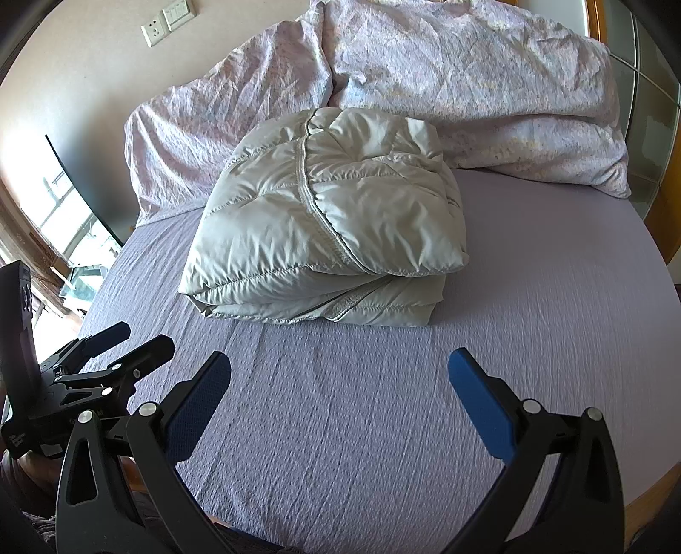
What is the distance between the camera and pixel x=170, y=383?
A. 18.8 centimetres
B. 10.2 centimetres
A
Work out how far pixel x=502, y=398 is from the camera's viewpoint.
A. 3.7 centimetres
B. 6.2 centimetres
B
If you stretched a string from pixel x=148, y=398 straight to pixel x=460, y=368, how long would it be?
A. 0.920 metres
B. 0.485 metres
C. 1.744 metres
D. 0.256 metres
D
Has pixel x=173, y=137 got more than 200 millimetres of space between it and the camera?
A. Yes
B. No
A
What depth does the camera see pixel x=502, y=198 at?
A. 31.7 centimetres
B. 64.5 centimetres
A
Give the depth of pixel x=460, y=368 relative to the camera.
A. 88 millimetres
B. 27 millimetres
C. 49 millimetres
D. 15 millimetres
A
